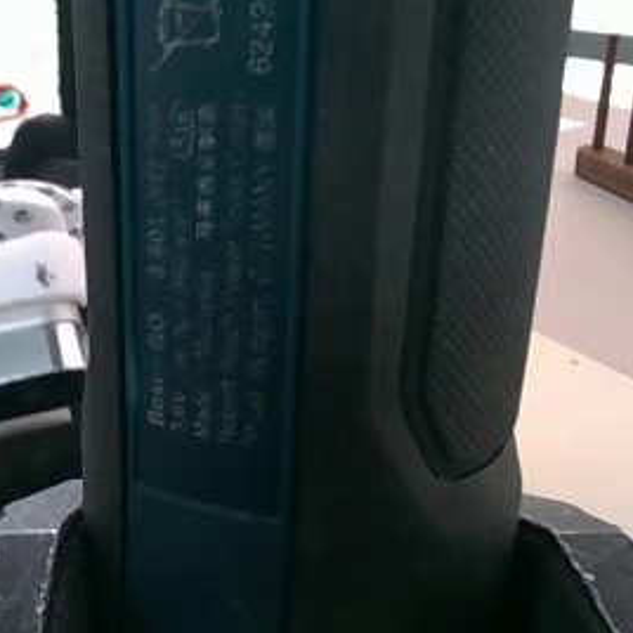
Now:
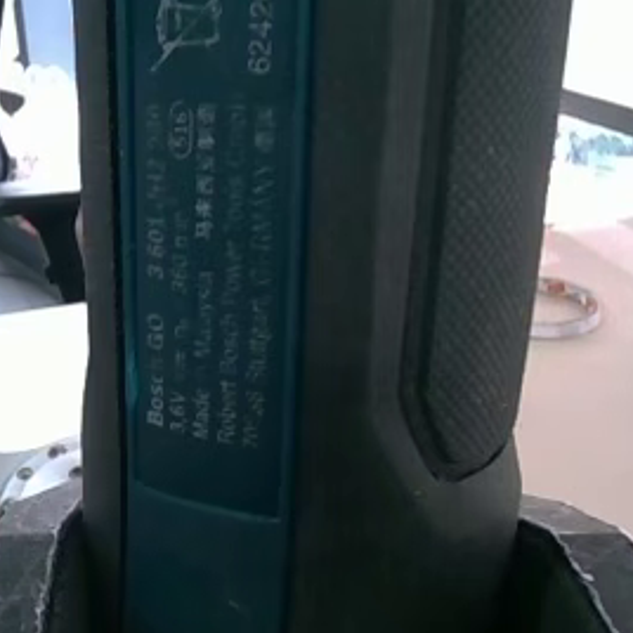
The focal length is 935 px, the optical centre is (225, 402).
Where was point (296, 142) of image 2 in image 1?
on the gripper
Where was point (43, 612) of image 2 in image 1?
on the gripper
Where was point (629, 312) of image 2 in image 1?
hidden
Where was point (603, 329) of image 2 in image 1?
hidden
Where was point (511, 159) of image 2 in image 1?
on the gripper
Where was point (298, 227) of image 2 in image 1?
on the gripper
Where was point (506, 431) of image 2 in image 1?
on the gripper
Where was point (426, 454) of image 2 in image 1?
on the gripper
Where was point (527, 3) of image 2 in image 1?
on the gripper
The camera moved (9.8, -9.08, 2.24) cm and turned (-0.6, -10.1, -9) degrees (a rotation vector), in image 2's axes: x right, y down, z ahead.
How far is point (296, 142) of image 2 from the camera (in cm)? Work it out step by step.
In image 1: it moves with the camera, so can't triangulate
Depth by eye ~ 6.0 cm
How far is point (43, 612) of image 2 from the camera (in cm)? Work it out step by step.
In image 1: it moves with the camera, so can't triangulate
Depth by eye ~ 6.7 cm
